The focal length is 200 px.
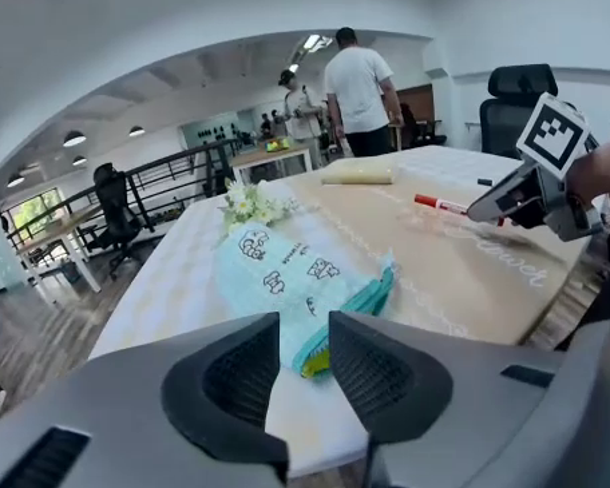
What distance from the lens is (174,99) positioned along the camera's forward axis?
151.45 inches

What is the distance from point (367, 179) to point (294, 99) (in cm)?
246.5

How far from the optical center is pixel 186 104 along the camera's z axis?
4.016m

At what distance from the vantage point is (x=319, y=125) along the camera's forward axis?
2488 mm

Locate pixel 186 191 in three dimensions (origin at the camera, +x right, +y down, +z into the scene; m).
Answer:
(-2.483, -1.046, 3.761)

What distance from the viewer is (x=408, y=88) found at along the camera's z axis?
3.061 metres

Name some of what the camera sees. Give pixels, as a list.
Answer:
- pouch (290,276)

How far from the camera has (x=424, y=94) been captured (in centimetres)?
285.5

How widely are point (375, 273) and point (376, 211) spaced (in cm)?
18.6

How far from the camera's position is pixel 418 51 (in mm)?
2453

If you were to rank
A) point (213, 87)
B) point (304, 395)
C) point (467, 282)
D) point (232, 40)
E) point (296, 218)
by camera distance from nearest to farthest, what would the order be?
point (304, 395) < point (467, 282) < point (296, 218) < point (232, 40) < point (213, 87)

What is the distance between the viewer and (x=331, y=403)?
0.478 ft

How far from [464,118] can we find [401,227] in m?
3.769

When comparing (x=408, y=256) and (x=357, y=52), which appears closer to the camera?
(x=408, y=256)

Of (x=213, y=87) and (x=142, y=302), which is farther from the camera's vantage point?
(x=213, y=87)

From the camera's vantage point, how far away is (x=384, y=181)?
0.515m

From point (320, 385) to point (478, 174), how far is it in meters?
0.654

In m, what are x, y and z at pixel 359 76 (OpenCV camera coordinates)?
(0.430, -1.272, 1.216)
